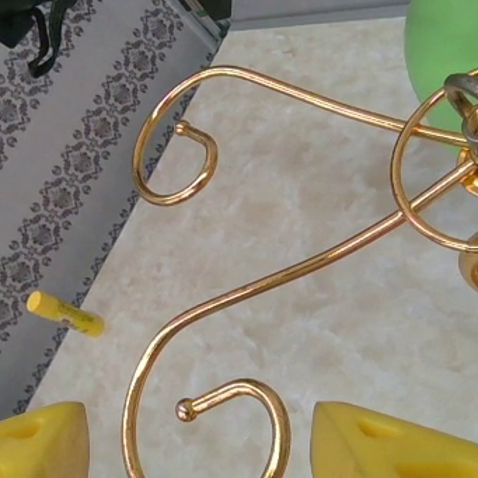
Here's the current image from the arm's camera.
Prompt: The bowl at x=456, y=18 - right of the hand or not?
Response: yes

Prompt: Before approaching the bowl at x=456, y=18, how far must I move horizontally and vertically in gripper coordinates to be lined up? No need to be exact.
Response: 0.10 m to the right and 0.05 m up

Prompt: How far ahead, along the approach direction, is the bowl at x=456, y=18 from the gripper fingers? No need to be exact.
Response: 0.16 m

